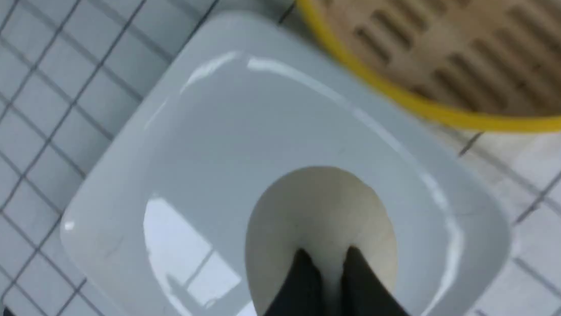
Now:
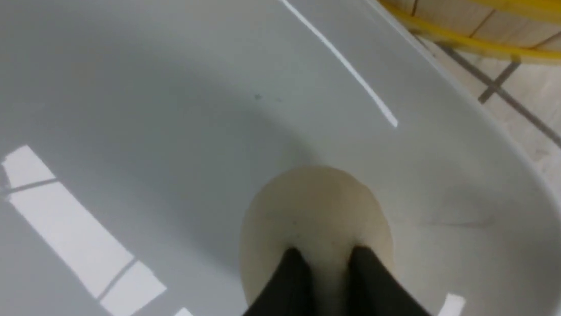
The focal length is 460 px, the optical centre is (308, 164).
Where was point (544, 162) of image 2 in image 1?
[500, 184]
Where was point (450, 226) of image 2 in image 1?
[447, 221]
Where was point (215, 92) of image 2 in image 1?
[314, 152]
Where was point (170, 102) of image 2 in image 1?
[290, 158]
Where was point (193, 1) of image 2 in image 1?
[301, 103]
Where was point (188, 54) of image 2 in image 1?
[299, 131]
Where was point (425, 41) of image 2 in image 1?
[429, 121]
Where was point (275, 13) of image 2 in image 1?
[347, 110]
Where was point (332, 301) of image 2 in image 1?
moved
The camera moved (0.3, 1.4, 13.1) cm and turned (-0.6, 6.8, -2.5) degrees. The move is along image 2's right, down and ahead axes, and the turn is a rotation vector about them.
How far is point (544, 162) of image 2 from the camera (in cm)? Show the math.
In image 1: (500, 184)
Lens distortion: small
Corrected for the turn = (500, 184) rotated by (0.6, -6.8, 2.5) degrees = (438, 185)
Parallax in x = 438 - 544 = -106 px
Pixels from centre = 438 - 308 = 130 px
Depth = (focal length * move right - pixels from centre * move ahead) / parallax = (460 * 0.3 - 130 * 13.1) / (-106) = (138 - 1703) / (-106) = -1565 / (-106) = 14.8 cm
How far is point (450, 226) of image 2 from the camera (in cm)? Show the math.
In image 1: (447, 221)
Lens distortion: small
Corrected for the turn = (447, 221) rotated by (0.6, -6.8, 2.5) degrees = (387, 219)
Parallax in x = 387 - 450 = -63 px
Pixels from centre = 387 - 308 = 79 px
Depth = (focal length * move right - pixels from centre * move ahead) / parallax = (460 * 0.3 - 79 * 13.1) / (-63) = (138 - 1034.9) / (-63) = -896.9 / (-63) = 14.2 cm
